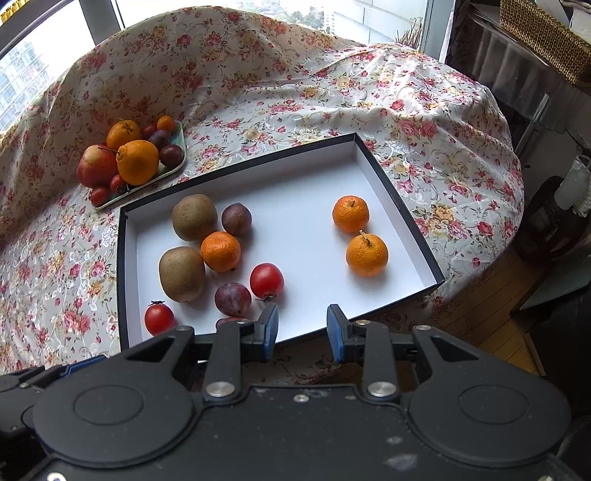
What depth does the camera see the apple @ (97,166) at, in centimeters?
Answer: approximately 32.8 centimeters
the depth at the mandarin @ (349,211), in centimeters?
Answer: approximately 28.6 centimeters
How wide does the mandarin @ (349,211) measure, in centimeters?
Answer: approximately 4.0 centimeters
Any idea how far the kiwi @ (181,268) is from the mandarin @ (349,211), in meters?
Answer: approximately 0.181 meters
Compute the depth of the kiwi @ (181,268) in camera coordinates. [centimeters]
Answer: approximately 25.1 centimeters
